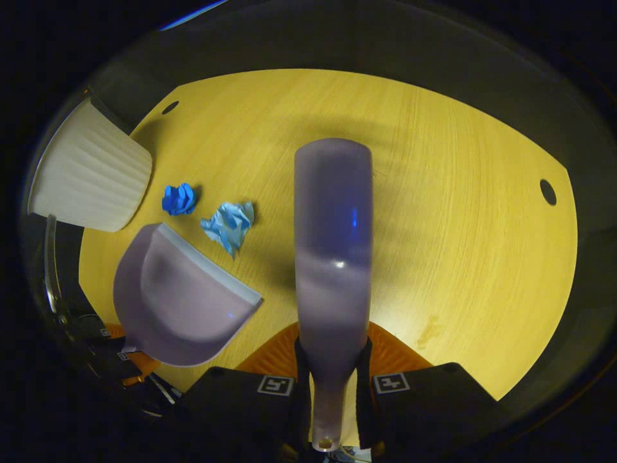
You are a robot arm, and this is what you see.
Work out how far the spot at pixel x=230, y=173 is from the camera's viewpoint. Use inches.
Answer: 9.4 inches
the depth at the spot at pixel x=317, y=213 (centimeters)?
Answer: 8.9 centimeters
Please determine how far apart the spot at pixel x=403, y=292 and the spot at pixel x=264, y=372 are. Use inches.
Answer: 6.2 inches
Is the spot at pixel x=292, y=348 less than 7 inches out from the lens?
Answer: Yes
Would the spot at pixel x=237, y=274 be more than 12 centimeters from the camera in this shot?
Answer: Yes
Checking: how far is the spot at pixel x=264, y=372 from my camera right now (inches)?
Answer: 2.8 inches
